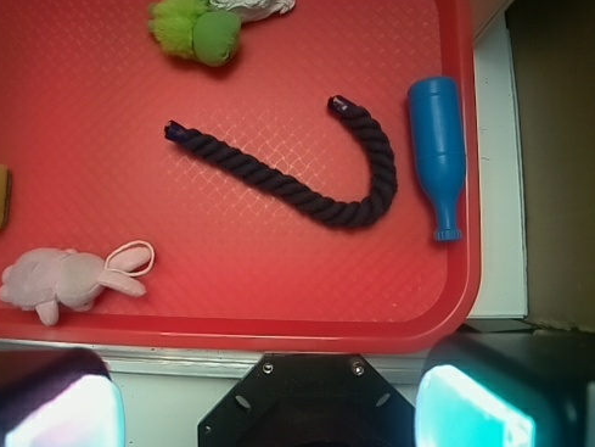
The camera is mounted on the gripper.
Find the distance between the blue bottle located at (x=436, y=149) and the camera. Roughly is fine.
roughly 280 millimetres
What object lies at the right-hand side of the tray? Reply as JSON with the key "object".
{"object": "blue bottle"}
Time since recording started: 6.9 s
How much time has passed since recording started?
6.9 s
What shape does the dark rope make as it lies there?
A hook, like a letter J
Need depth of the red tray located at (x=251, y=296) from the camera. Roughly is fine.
roughly 284 millimetres
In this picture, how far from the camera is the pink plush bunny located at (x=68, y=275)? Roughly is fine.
roughly 249 millimetres
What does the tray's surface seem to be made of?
It seems to be made of textured plastic.
